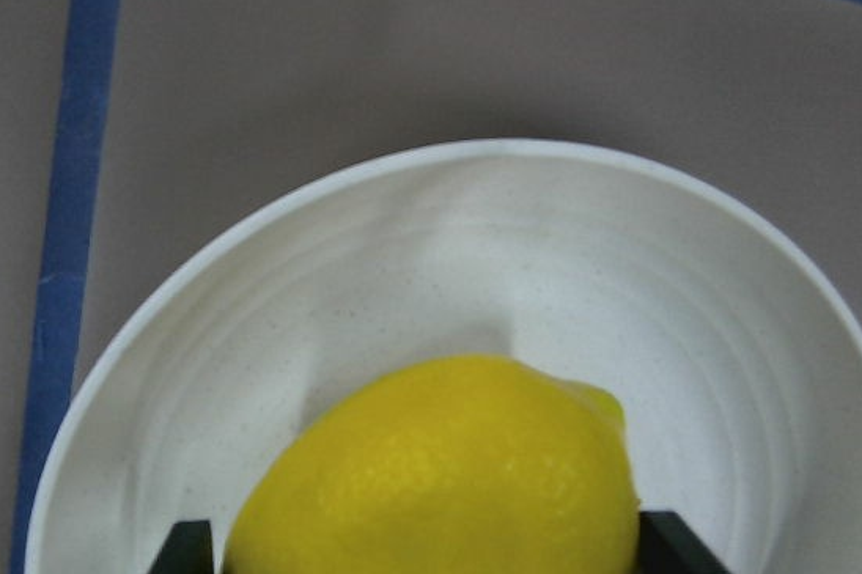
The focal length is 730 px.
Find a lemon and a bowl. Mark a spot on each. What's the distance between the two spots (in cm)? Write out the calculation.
Lemon: pixel (452, 508), depth ~ 13.8 cm
Bowl: pixel (595, 264), depth ~ 17.0 cm
Gap across the image ~ 5.9 cm
Depth gap = 17.0 - 13.8 = 3.2 cm
Distance = sqrt(gap across the image**2 + depth gap**2) = sqrt(5.9**2 + 3.2**2) = 6.7 cm
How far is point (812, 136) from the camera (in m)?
0.179
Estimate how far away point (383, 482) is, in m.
0.139
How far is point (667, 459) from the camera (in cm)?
18.8
